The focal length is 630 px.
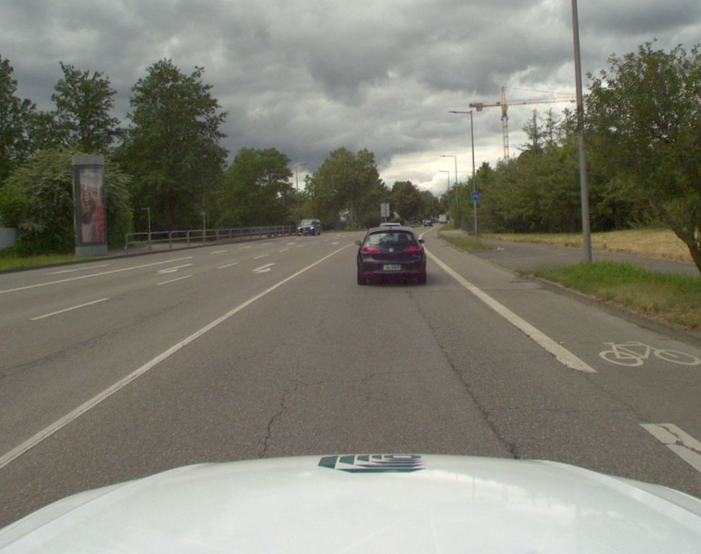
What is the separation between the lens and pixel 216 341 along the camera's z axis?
329 inches

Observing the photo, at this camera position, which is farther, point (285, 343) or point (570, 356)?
point (285, 343)

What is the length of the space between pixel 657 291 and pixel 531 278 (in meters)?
5.83

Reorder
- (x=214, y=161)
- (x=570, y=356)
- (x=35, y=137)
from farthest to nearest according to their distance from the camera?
(x=35, y=137), (x=214, y=161), (x=570, y=356)

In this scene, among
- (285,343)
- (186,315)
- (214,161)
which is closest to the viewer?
(285,343)

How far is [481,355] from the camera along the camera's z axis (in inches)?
285

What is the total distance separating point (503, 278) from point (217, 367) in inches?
442

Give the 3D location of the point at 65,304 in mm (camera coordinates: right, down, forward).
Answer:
(-5744, 509, 12886)

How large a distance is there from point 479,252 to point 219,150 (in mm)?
28186

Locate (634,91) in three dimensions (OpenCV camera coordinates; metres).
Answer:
(4.03, -2.61, 8.64)

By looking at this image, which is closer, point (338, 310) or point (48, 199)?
point (338, 310)

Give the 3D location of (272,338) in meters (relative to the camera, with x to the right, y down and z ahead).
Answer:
(-1.04, 0.79, 8.58)

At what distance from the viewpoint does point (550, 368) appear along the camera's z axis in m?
6.56

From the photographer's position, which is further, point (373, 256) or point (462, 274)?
point (462, 274)

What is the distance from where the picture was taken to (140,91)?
163 ft

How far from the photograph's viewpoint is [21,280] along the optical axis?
19.2 m

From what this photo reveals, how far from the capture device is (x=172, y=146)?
162ft

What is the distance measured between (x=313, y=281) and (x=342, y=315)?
6368mm

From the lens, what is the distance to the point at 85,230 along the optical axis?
29776 millimetres

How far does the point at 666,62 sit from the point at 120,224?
35515 millimetres

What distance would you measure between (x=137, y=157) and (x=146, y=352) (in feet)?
162

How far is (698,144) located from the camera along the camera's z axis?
24.2 ft

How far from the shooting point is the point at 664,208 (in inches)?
395
